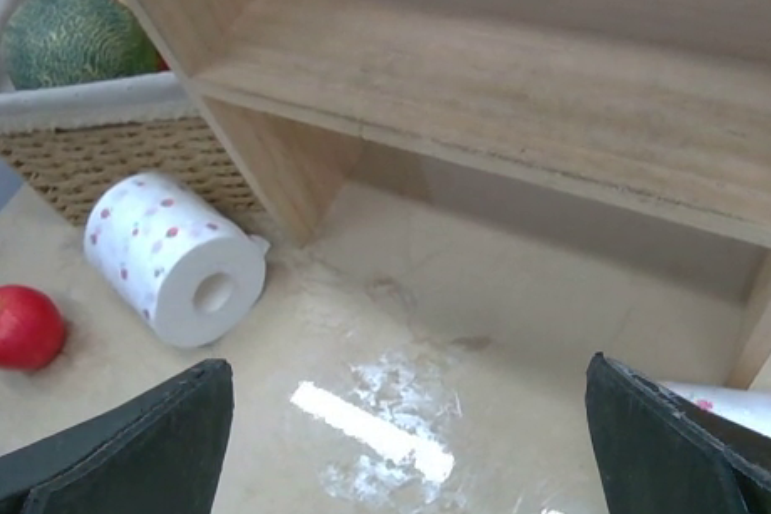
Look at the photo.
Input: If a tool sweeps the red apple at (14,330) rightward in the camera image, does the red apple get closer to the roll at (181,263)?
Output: yes
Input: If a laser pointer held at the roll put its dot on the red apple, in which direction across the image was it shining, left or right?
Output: left
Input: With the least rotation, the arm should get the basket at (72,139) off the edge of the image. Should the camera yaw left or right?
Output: right
